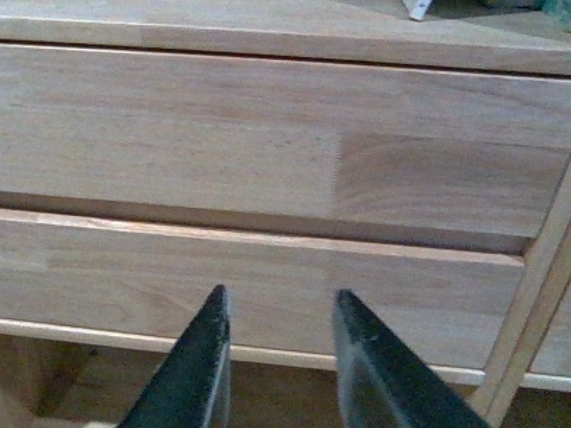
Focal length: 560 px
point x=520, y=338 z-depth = 52 centimeters
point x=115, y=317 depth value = 53 centimeters
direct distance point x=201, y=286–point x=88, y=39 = 23 centimeters
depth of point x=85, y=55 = 38 centimeters
